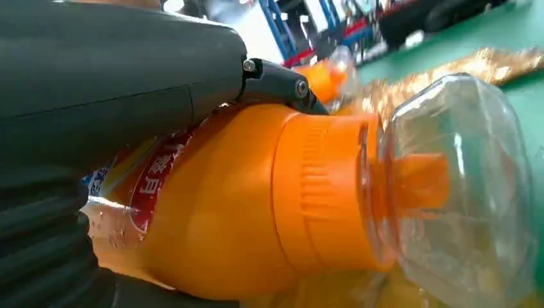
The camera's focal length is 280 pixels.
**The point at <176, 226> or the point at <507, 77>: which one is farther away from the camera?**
The point at <507, 77> is farther.

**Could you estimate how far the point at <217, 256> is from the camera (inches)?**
Depth: 3.8in.

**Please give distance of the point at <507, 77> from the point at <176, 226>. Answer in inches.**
Somewhere around 10.6in.

